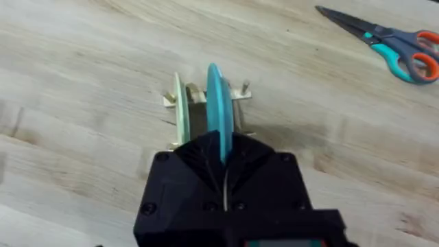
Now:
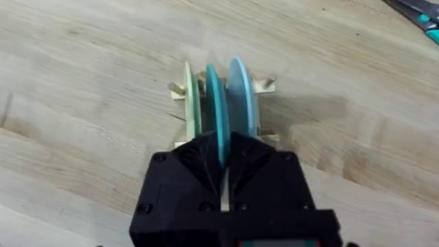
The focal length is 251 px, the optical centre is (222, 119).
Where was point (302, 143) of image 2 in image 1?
[276, 140]
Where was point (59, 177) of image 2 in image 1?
[64, 179]
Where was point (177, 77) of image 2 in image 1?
[168, 88]
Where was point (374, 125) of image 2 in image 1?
[337, 123]
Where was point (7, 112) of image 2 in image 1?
[18, 124]
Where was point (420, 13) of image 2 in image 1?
[364, 31]
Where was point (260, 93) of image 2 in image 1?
[238, 99]
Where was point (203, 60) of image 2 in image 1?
[190, 73]
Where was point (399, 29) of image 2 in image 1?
[350, 44]
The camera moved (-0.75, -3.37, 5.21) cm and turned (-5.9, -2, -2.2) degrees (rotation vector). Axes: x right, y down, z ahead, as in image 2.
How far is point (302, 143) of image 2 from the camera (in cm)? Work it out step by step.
In image 1: (276, 140)
Lens distortion: small
Without the rotation = (276, 140) rotated by (5.9, 2, 2.2) degrees = (285, 116)
Parallax in y = 116 - 143 = -27 px
Pixels from centre = 116 - 119 = -3 px
Depth = (focal length * move down - pixels from centre * move ahead) / parallax = (251 * (-3.37) - (-3) * 5.21) / (-27) = (-845.87 - (-15.63)) / (-27) = -830.24 / (-27) = 30.7 cm
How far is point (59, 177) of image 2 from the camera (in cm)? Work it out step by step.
In image 1: (64, 179)
Lens distortion: small
Without the rotation = (64, 179) rotated by (5.9, 2, 2.2) degrees = (77, 146)
Parallax in y = 146 - 177 = -31 px
Pixels from centre = 146 - 119 = 27 px
Depth = (focal length * move down - pixels from centre * move ahead) / parallax = (251 * (-3.37) - 27 * 5.21) / (-31) = (-845.87 - 140.67) / (-31) = -986.54 / (-31) = 31.8 cm
